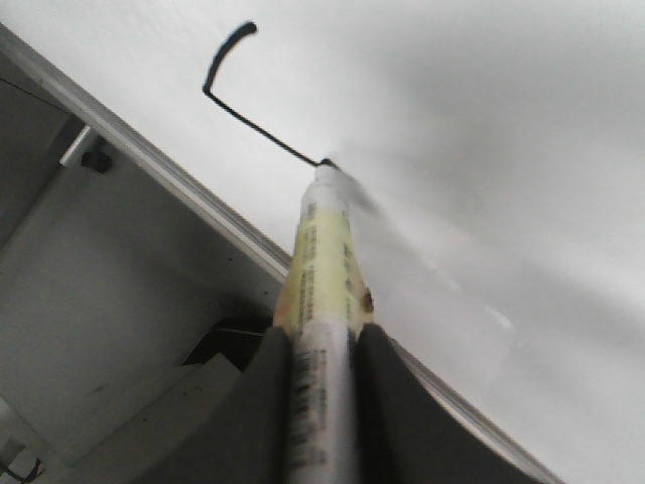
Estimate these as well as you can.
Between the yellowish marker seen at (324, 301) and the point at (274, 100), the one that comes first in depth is the yellowish marker seen at (324, 301).
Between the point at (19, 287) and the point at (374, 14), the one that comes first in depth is the point at (374, 14).
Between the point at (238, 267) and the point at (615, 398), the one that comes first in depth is the point at (615, 398).
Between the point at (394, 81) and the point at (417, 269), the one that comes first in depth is the point at (394, 81).
